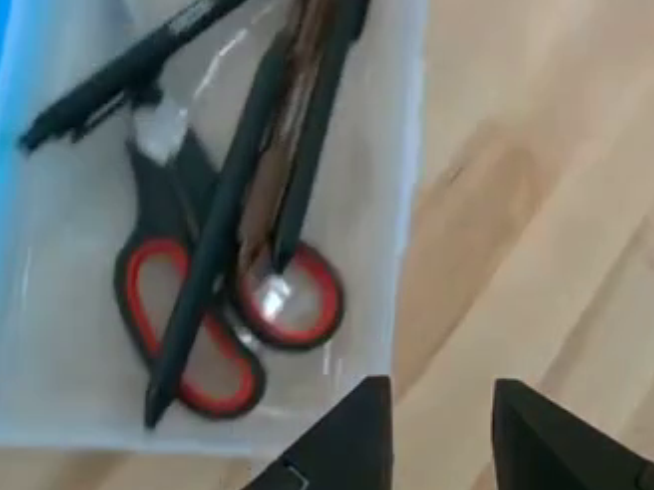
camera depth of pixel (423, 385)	259 mm
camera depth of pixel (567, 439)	77 mm
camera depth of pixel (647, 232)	294 mm
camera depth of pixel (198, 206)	246 mm
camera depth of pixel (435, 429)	257 mm
